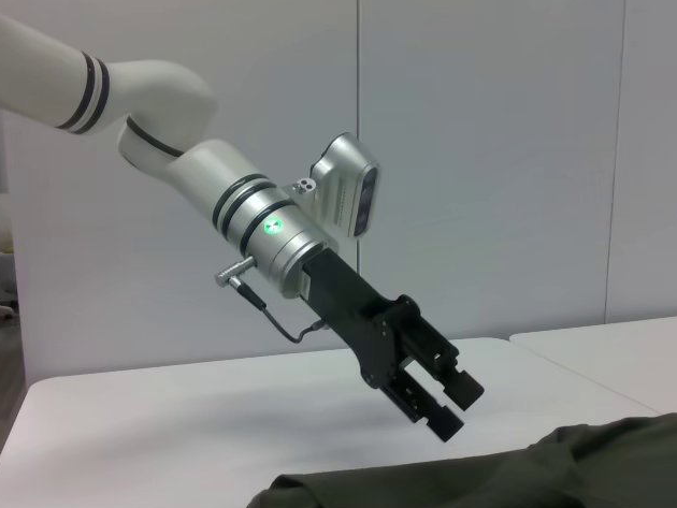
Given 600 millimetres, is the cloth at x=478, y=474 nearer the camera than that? yep
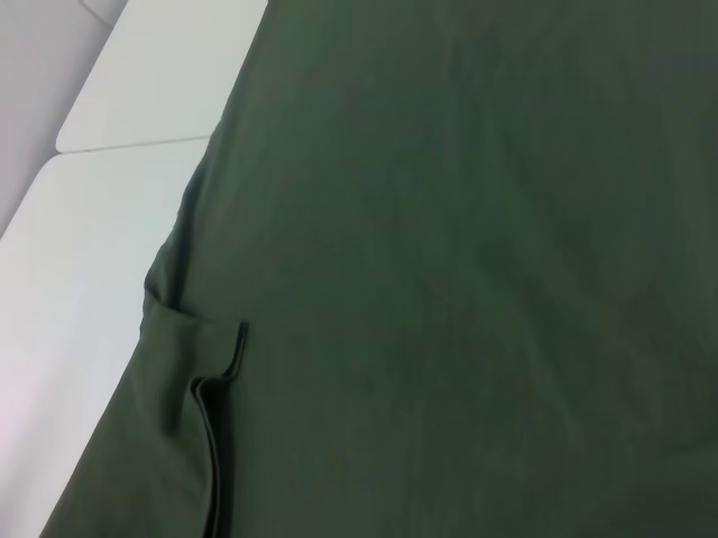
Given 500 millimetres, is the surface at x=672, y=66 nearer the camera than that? yep
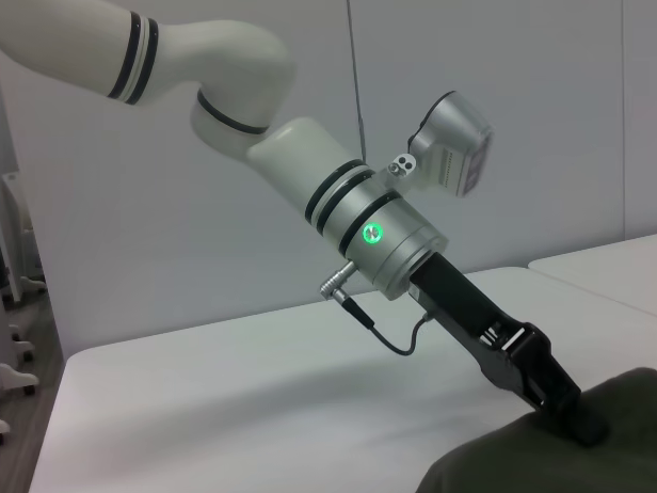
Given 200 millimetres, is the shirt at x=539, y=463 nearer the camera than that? nope
